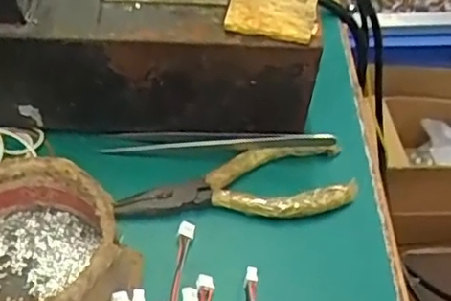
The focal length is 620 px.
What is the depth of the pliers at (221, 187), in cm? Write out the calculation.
Edge pixels: (115, 202), (357, 191)
Physical span parallel to the image plane ≈ 12.5 cm
Span in the image = √((357 - 115)² + (202 - 191)²) = 242 px
Depth = focal length × physical span / span in the image = 620 × 12.5 / 242 = 32.0 cm
